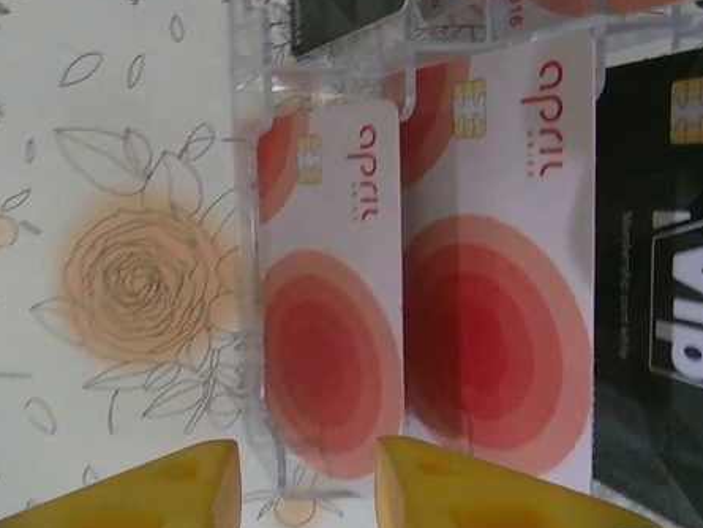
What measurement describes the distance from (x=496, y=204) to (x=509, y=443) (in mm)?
46

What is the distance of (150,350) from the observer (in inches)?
6.44

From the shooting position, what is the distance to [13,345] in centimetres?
15.5

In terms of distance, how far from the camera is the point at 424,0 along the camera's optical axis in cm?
12.4

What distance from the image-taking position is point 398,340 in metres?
0.126

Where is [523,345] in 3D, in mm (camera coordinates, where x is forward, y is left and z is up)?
(118, -32, -15)

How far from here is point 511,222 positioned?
0.385 feet

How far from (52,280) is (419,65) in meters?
0.106

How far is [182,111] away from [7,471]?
0.349ft

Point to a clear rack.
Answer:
[251, 60]

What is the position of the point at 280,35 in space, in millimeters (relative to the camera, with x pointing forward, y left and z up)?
(156, 18, 59)

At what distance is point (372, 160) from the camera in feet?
0.414

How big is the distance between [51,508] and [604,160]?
111 mm

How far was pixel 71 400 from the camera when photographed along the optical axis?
0.526 ft

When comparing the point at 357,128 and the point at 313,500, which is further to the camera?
the point at 313,500

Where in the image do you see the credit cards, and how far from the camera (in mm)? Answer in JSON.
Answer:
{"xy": [487, 312], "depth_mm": 123}

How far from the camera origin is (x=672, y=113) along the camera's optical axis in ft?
0.362

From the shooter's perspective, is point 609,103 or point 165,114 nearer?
point 609,103

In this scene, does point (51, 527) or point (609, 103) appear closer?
point (51, 527)
